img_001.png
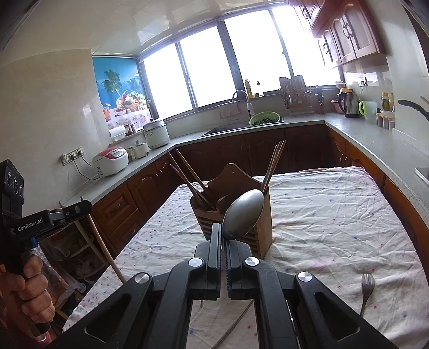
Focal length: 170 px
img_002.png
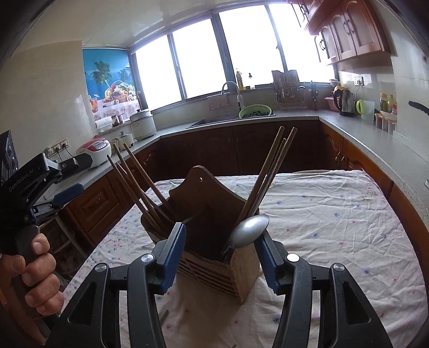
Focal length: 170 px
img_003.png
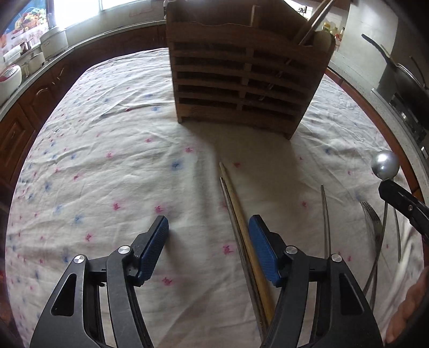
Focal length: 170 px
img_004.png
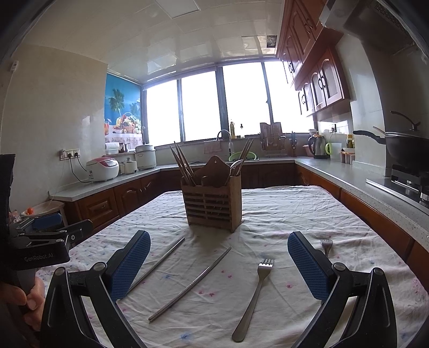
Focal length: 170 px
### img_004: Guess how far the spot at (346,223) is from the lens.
roughly 1.1 feet

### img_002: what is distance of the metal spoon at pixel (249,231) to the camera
roughly 0.4 feet

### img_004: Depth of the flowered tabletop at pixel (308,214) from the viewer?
roughly 1.4 feet

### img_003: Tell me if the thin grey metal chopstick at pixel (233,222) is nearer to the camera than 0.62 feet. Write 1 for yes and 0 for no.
1

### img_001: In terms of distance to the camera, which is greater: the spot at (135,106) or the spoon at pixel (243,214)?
the spot at (135,106)

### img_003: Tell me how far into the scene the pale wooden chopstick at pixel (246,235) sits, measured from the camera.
roughly 0.4 feet

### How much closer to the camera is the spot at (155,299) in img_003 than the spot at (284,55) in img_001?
4.8 feet

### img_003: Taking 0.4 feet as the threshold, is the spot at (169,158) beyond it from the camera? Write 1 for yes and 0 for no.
1

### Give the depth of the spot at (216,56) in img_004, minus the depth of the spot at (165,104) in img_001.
-1.8 feet

